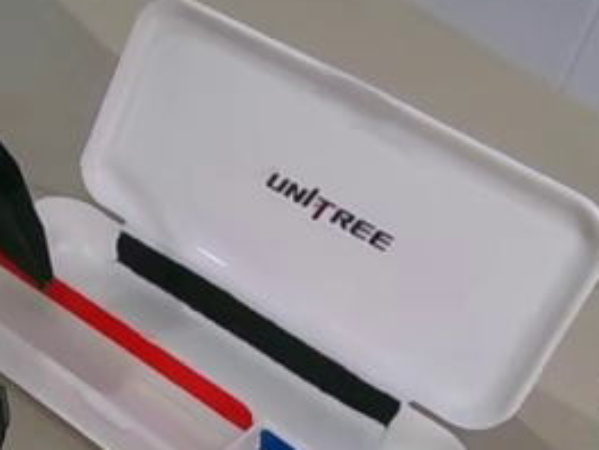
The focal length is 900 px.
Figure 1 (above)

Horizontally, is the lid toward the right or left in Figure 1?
right
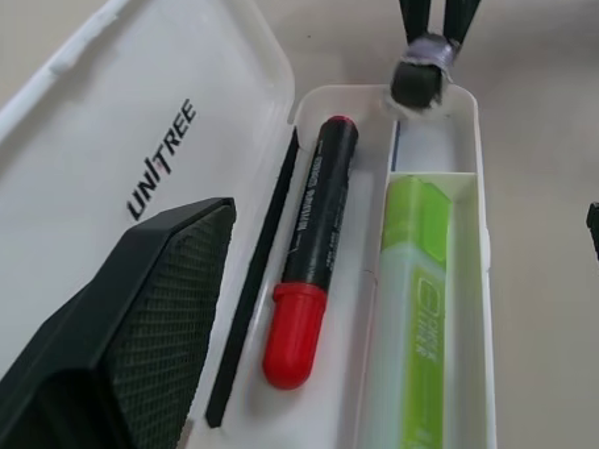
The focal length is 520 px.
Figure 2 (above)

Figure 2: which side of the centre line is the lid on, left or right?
left
